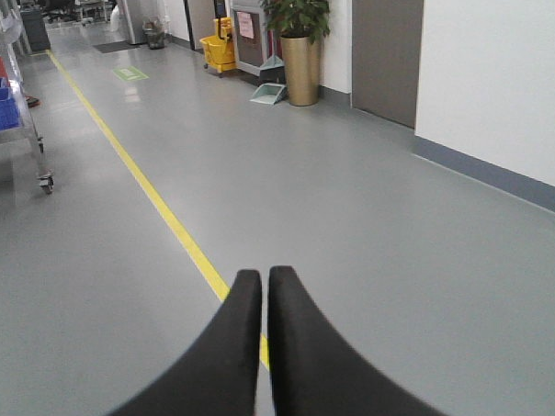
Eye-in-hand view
### Which lies at the greater depth: the point at (538, 201) or the point at (22, 222)?
point at (22, 222)

### Which lies at the greater depth: the point at (175, 275) or the point at (256, 350)?
point at (175, 275)

### Which lies at the greater depth: the point at (407, 13) or the point at (549, 382)?
point at (407, 13)

### Kindly provide the distance between the point at (22, 222) and the point at (256, 350). Report lengths in m. Just the number.
2.49

### How much distance separates the camera from the point at (96, 147) (m)? Just the number.
3.08

### How far would I have to move to get from the point at (175, 275) to the point at (538, 201) in a straight line (m)? Just the number.
1.41

